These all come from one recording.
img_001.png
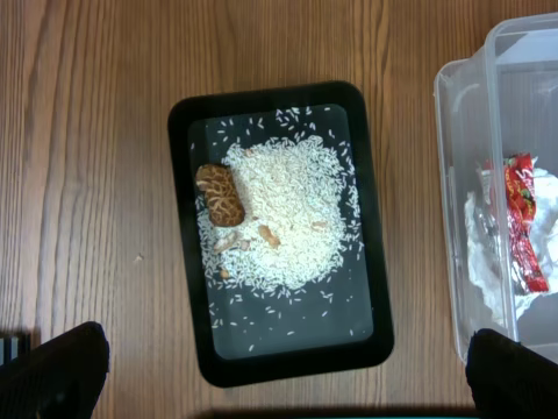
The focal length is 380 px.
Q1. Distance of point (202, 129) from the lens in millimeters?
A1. ~390 millimeters

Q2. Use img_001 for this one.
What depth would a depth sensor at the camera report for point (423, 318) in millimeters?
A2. ~396 millimeters

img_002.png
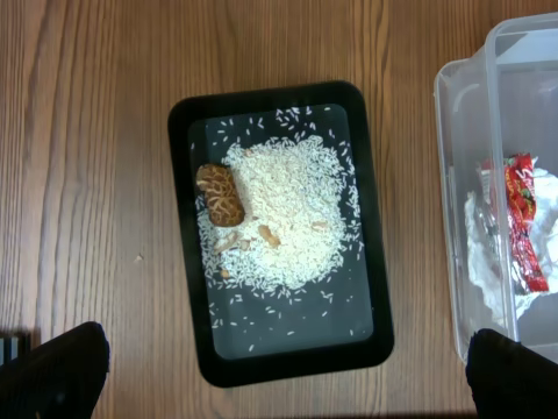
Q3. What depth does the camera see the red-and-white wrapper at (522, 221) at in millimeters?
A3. ~358 millimeters

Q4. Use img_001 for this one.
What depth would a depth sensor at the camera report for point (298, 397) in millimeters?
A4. ~391 millimeters

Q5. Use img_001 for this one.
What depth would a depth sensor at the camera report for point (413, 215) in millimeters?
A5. ~397 millimeters

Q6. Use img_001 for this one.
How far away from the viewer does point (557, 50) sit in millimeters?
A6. ~345 millimeters

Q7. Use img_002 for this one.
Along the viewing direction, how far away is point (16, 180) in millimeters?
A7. ~388 millimeters

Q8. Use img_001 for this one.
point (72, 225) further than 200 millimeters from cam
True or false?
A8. True

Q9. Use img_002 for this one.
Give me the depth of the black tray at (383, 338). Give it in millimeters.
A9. ~391 millimeters

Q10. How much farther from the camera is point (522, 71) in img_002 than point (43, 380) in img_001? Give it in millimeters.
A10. 322 millimeters

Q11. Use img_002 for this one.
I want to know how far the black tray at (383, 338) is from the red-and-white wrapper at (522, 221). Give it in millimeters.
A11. ~180 millimeters

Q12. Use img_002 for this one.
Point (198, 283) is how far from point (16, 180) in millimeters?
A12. ~212 millimeters

